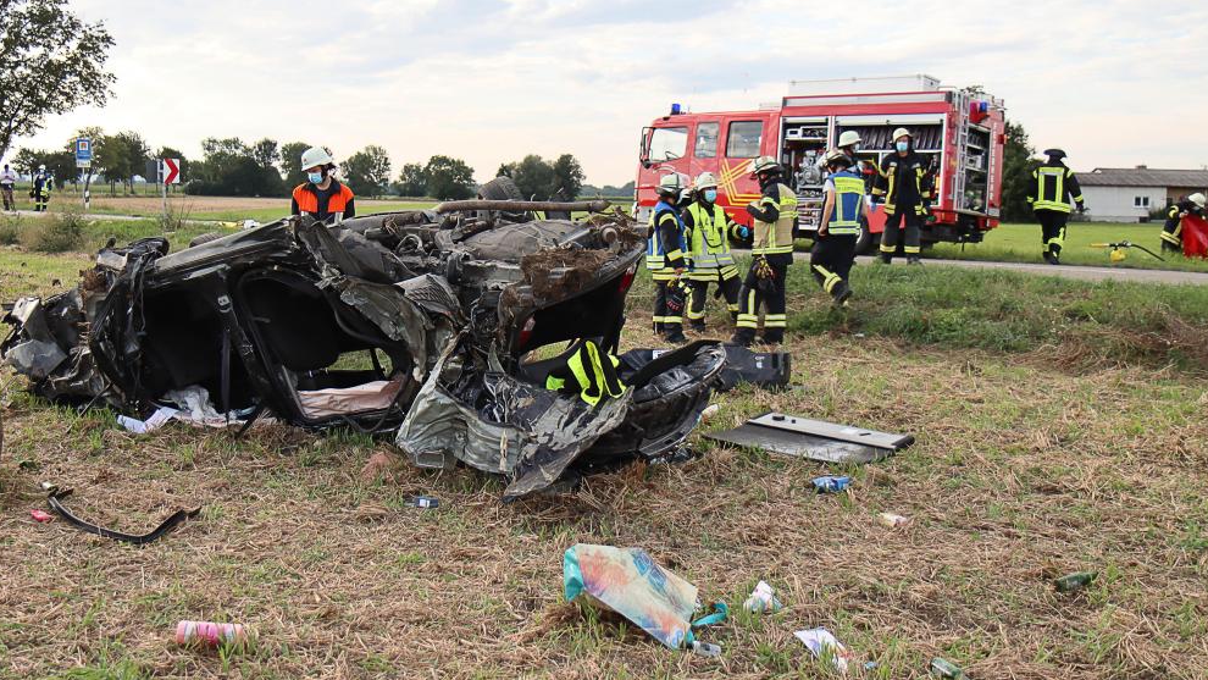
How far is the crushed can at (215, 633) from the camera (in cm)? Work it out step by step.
Edges: (174, 632), (246, 634)
Real span ≈ 20.5 cm
Apparent span = √((246 − 174)² + (634 − 632)²) = 72 px
Focal length ≈ 1000 px
Depth = focal length × real span / apparent span = 1000 × 20.5 / 72 = 284.7 cm
